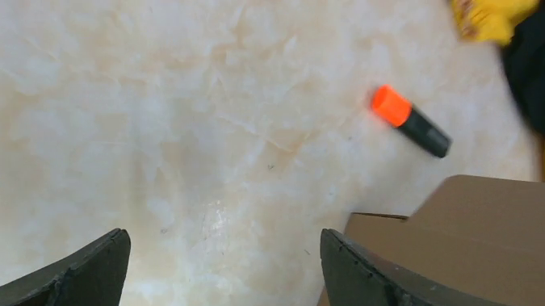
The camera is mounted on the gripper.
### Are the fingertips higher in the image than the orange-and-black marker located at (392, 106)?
No.

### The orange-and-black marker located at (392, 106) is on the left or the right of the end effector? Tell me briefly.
Right, as far as I can tell.

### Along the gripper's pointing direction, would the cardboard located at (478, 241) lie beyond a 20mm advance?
yes

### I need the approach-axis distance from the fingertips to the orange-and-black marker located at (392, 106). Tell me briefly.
About 182mm, forward only.

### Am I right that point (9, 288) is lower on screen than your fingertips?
Yes.

